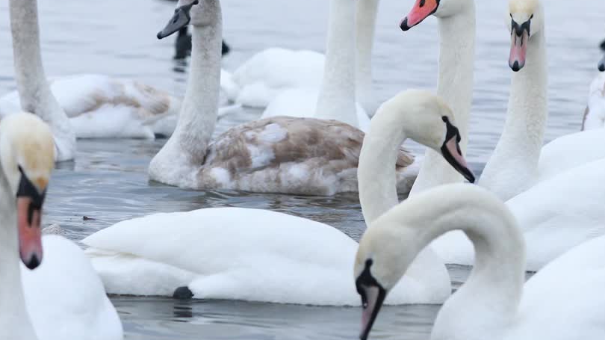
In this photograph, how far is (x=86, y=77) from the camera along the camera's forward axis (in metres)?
28.2

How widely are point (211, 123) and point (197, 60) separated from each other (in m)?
0.48

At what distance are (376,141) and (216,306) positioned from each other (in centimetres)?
109

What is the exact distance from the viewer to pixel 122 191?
891 inches

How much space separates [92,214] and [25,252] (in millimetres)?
9019

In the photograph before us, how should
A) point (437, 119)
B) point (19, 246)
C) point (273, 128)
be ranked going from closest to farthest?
point (19, 246) → point (437, 119) → point (273, 128)

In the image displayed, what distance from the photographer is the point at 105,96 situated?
2810 cm

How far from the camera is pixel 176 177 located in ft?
76.6

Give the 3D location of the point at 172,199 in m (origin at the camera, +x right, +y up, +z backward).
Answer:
(-0.85, -0.19, -22.31)

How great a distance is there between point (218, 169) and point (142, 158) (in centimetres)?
282

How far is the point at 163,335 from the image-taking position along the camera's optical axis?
47.8 feet

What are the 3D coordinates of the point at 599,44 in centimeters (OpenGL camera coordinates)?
(416, 176, -4783)

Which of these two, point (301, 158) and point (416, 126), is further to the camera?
point (301, 158)

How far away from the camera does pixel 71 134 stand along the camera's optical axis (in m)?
25.3

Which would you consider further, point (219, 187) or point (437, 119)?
point (219, 187)

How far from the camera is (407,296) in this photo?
16.1 m

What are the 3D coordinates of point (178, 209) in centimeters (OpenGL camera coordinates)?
(-77, -25, -2140)

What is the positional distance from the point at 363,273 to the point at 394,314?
2854mm

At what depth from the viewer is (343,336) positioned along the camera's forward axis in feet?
48.4

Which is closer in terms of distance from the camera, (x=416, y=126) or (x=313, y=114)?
(x=416, y=126)

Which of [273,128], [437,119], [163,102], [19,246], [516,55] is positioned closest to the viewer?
[19,246]

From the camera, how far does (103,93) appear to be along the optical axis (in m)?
28.1

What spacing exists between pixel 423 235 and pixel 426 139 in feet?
8.54
